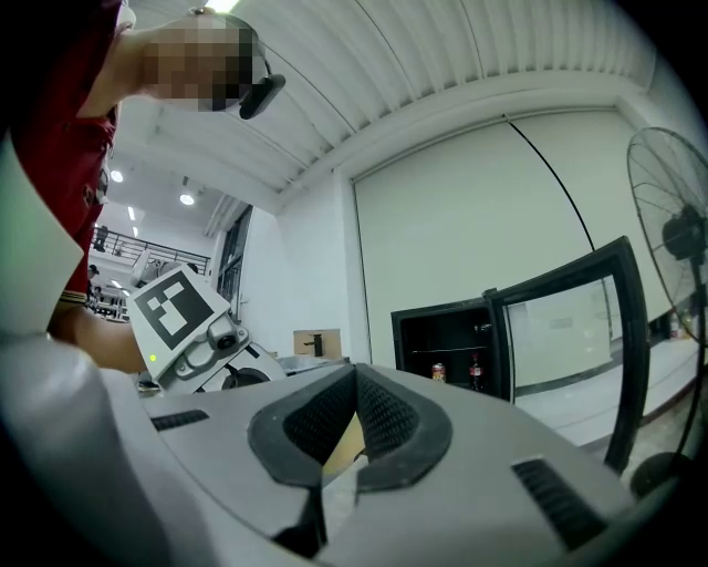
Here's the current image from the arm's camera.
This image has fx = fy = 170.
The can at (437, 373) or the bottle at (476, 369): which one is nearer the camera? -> The bottle, I think.
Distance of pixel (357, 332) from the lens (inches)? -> Pixel (357, 332) sits about 49.7 inches away.
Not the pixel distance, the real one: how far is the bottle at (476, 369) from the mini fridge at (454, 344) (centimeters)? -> Somewhere around 15.7 centimeters.
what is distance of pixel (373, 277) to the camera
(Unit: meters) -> Maybe 1.417 meters.
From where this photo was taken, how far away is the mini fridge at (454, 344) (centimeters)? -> The mini fridge at (454, 344) sits about 71.5 centimeters away.
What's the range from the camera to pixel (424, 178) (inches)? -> Approximately 51.4 inches.
